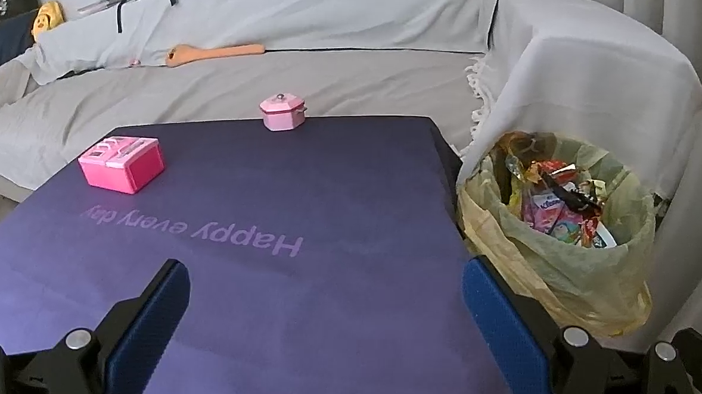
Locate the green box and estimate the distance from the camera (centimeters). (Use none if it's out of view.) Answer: none
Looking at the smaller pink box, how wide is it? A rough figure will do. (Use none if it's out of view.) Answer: roughly 7 cm
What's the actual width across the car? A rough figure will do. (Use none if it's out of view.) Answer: none
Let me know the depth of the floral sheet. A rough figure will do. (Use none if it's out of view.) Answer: none
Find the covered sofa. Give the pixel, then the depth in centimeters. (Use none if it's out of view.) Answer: (328, 25), 105 cm
